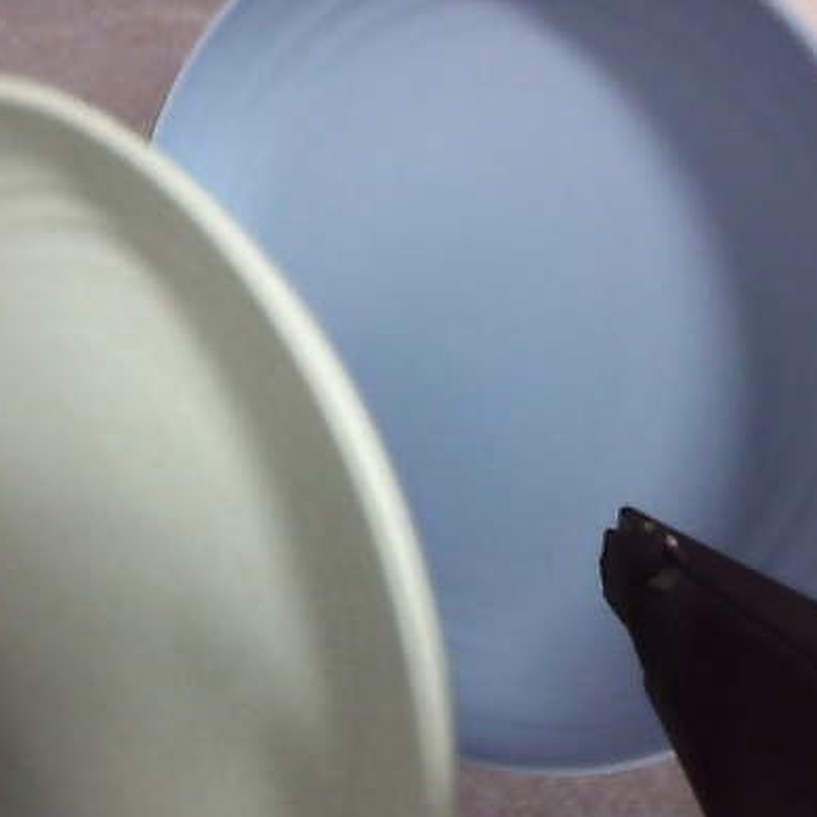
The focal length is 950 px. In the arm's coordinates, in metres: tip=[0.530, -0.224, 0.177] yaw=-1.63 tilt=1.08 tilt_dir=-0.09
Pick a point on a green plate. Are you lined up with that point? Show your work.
Green plate: pixel (55, 500)
Going straight down, the gripper lands at: (284, 621)
Offset right in the picture ≈ -0.044 m
Offset up in the picture ≈ 0.035 m
Picture right, in the arm's axes = (cos(yaw), sin(yaw)) = (cos(-1.63), sin(-1.63)) = (-0.059, -0.998)
Picture up, in the arm's axes = (-sin(yaw), cos(yaw)) = (0.998, -0.059)
Move = offset right × picture right + offset up × picture up = -0.044 × (-0.059, -0.998) + 0.035 × (0.998, -0.059) = (0.038, 0.042) m
Goal = tip + move = (0.530, -0.224) + (0.038, 0.042) = (0.568, -0.182) m
Distance to move = √(0.038² + 0.042²) = 0.057 m
Lined up (within 0.02 m)? 0.057 ≥ 0.02, so no
